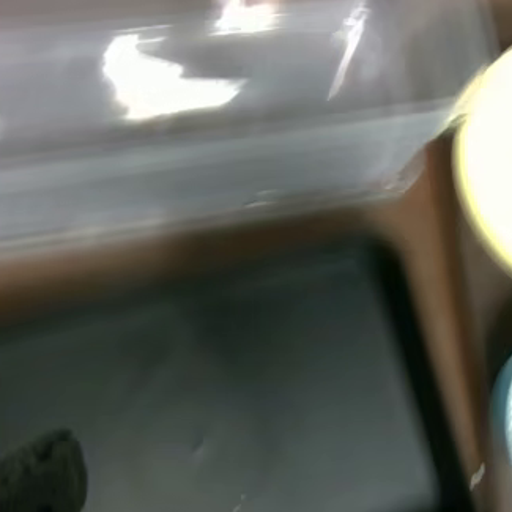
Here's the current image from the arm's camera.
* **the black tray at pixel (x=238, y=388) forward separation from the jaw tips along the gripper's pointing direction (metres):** 0.164
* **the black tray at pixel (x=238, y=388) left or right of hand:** left
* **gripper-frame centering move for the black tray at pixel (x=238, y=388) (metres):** 0.039 left, then 0.117 down
